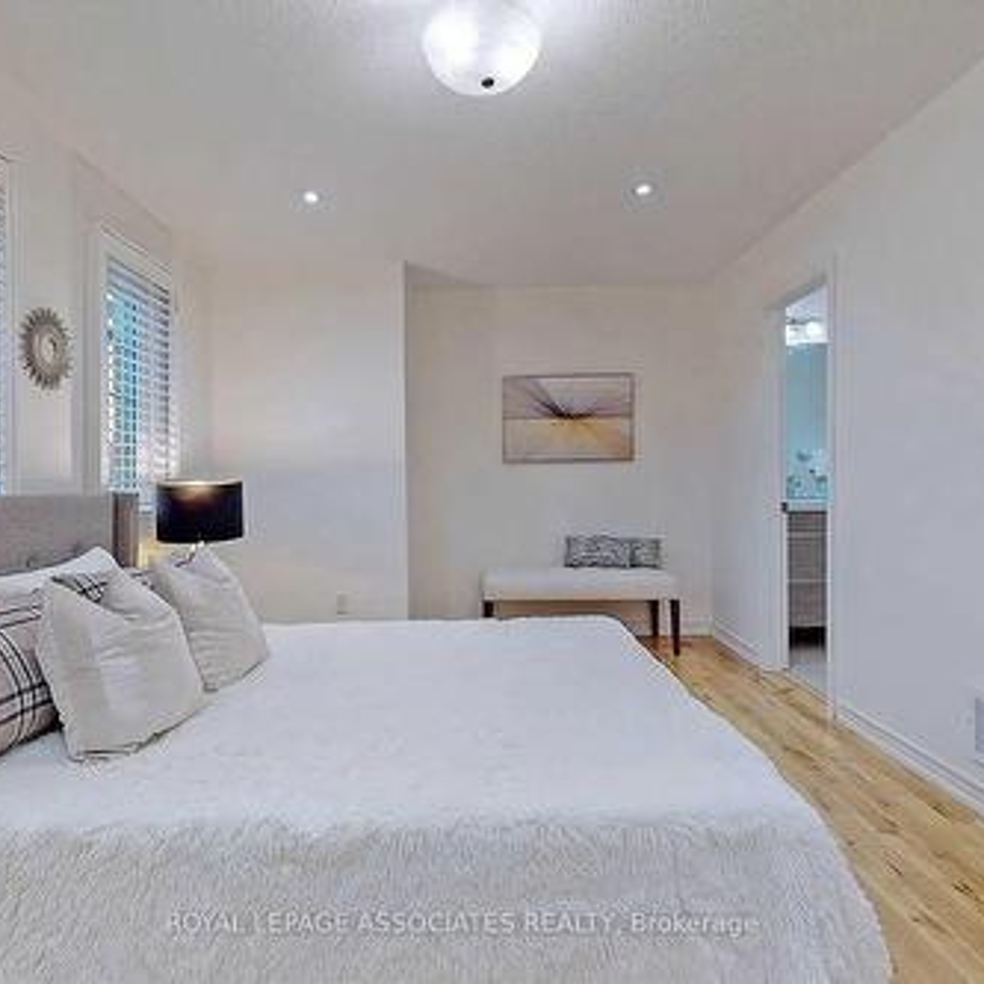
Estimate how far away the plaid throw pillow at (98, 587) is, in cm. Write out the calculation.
Edges: (51, 580), (149, 575)
Physical size ≈ 25.0 cm
Apparent size = √((149 − 51)² + (580 − 575)²) = 98 px
Focal length ≈ 760 px
Depth = focal length × physical size / apparent size = 760 × 25.0 / 98 = 193.9 cm
